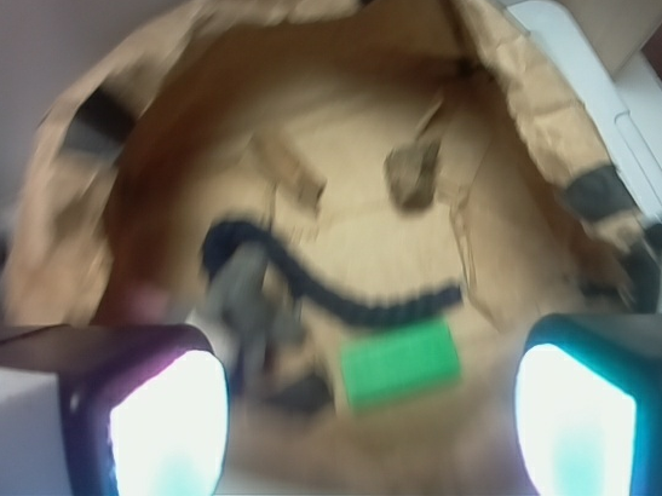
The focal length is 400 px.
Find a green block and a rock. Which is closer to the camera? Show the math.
Green block: at (399, 362), depth ~ 20.6 cm
Rock: at (412, 173), depth ~ 22.8 cm
Depths: 20.6 < 22.8
Closer: green block
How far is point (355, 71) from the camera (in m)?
0.27
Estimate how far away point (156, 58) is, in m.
0.18
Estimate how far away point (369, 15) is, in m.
0.20
